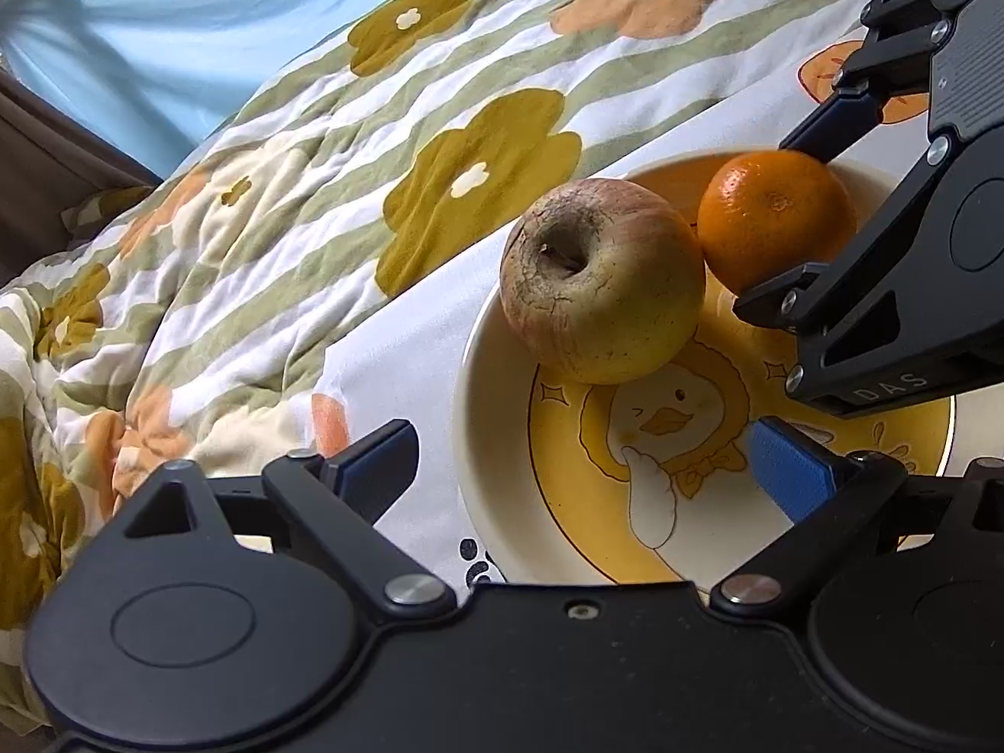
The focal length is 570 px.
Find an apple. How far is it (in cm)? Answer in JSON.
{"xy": [602, 279], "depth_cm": 17.5}
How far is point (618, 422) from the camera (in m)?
0.210
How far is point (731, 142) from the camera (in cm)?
28.5
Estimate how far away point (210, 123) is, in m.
1.194
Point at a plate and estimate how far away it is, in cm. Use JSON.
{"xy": [607, 482], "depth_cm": 19.7}
